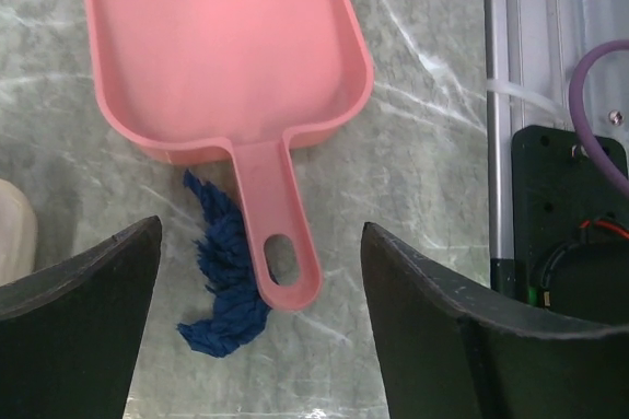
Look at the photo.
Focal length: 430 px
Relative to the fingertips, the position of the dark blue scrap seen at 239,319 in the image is lower.
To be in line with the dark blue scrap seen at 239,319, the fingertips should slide 1.2 centimeters left.
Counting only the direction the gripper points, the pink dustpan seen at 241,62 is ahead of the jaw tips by 12.5 centimeters.
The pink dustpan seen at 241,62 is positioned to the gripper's left.
